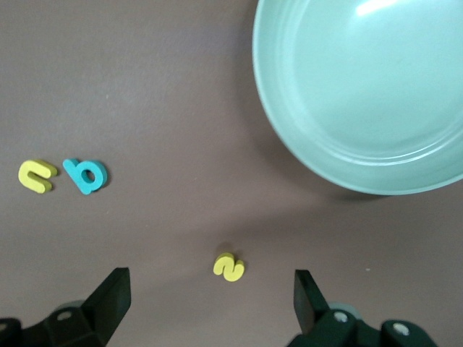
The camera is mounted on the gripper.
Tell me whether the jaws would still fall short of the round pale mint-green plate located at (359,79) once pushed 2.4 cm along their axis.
yes
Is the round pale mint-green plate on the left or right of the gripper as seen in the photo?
right
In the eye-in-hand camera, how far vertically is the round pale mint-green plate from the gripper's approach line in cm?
12.4 up
